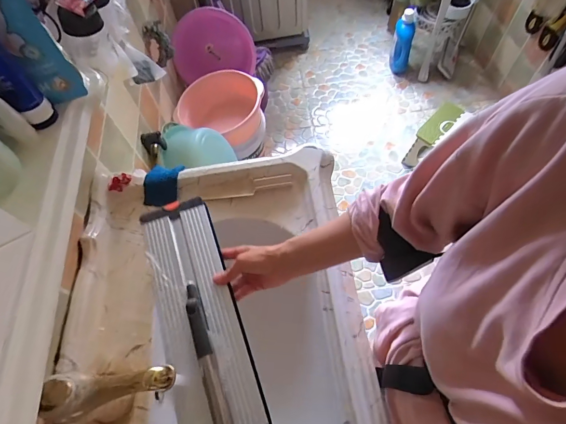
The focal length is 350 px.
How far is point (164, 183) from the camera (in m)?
0.70
